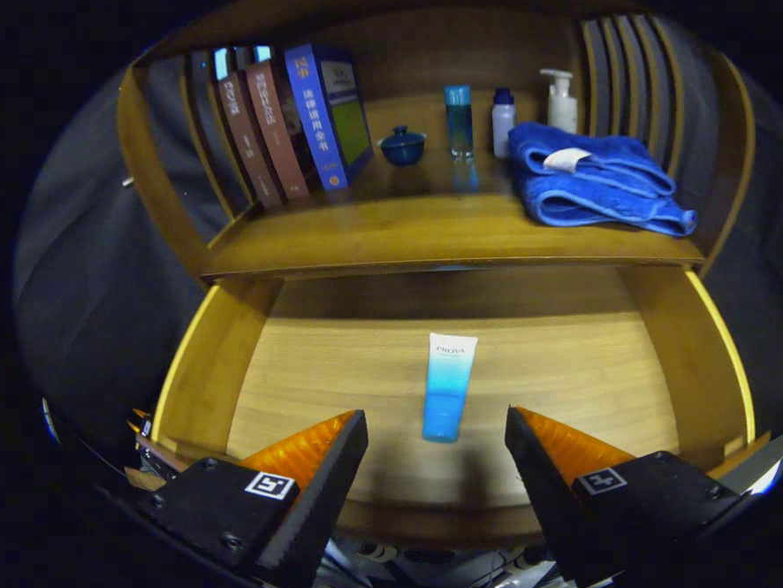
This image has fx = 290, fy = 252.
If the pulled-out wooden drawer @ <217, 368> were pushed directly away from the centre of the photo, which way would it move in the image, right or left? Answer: left
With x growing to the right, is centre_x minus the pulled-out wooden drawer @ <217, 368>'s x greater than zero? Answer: yes
